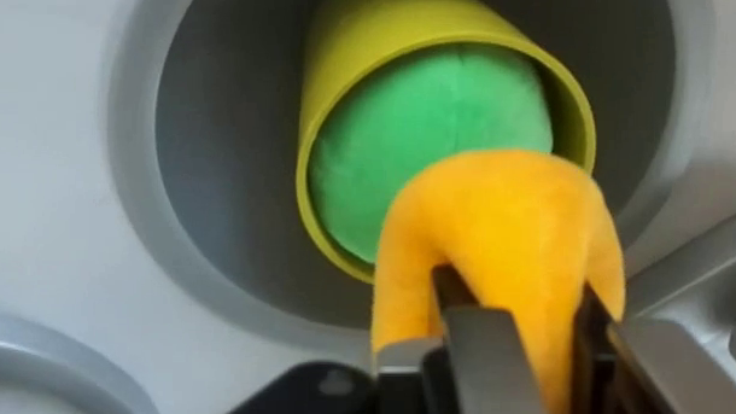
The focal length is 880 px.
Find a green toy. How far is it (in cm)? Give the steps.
Location: (450, 103)
Opposite edges: (313, 204), (534, 67)
Size in pixels = sqrt((534 - 313)**2 + (204 - 67)**2) = 260 px
Real size ~ 6.3 cm
Depth = focal length * real size / size in pixels = 880 * 6.3 / 260 = 21.3 cm
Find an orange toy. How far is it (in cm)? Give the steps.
Location: (498, 214)
Opposite edges: (387, 218), (578, 304)
Size in pixels = sqrt((578 - 387)**2 + (304 - 218)**2) = 209 px
Real size ~ 4.0 cm
Depth = focal length * real size / size in pixels = 880 * 4.0 / 209 = 16.8 cm
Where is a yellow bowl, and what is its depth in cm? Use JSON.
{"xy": [397, 12], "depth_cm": 20.6}
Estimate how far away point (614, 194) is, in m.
0.26
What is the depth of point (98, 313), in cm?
25.9
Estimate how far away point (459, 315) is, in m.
0.14
